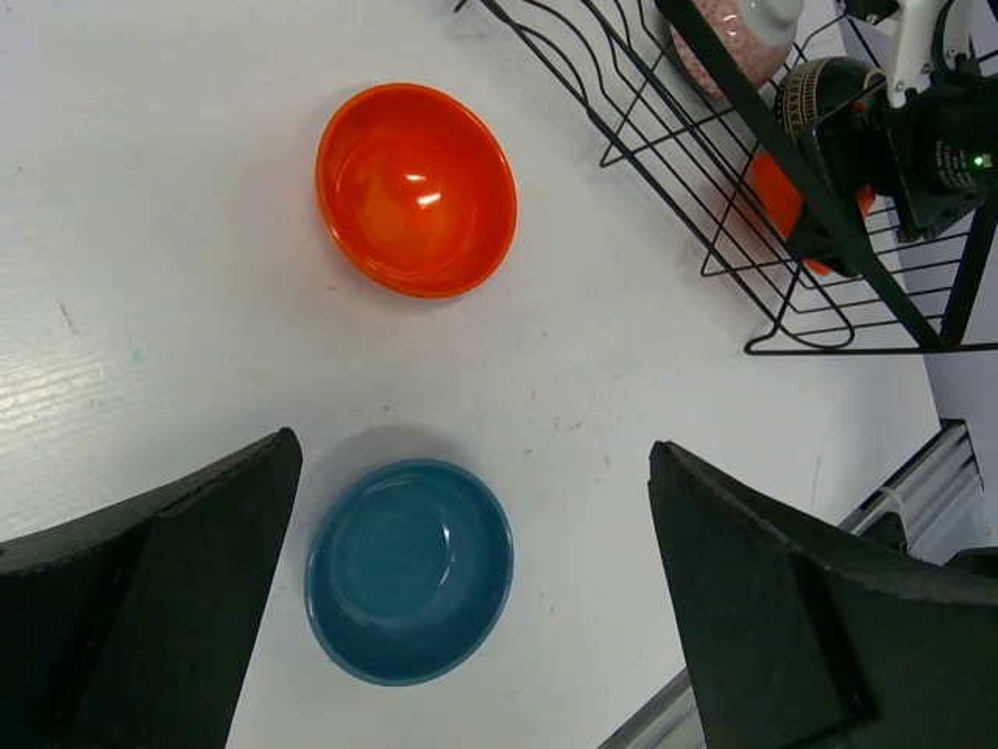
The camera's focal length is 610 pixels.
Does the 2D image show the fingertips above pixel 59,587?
Yes
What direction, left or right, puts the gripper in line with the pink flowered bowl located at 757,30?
Right
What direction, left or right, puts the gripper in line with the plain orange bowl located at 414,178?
Left
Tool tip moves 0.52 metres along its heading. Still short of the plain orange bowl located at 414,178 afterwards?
No
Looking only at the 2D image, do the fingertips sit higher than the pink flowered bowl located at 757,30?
No
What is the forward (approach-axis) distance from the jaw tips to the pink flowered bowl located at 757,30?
0.394 metres
